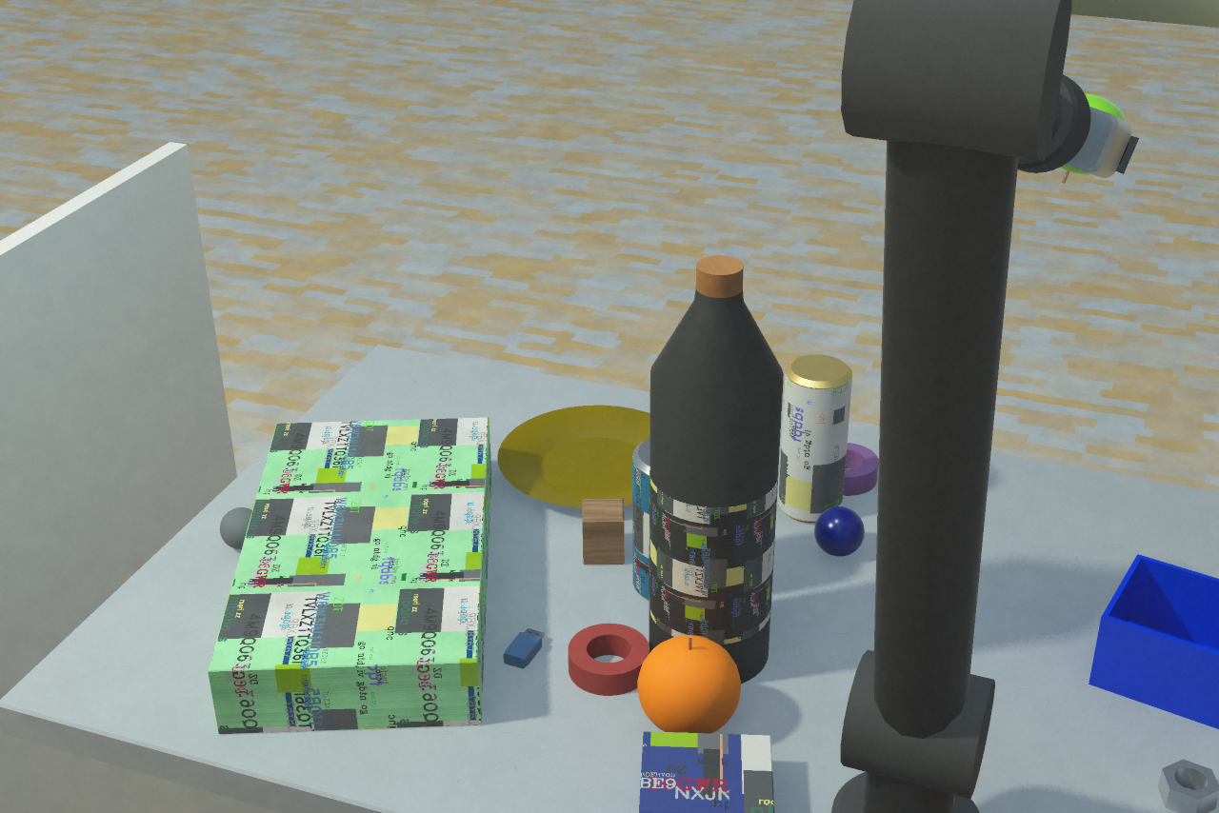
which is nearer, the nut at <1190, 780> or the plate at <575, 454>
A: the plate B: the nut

B

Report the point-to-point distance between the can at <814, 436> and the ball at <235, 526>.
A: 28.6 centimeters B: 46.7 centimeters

B

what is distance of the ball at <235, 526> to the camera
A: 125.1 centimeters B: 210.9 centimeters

A

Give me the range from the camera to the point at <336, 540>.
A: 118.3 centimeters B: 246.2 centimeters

A

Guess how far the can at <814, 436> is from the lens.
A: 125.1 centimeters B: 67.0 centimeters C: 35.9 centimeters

A

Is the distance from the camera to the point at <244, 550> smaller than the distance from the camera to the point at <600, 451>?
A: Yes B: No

A

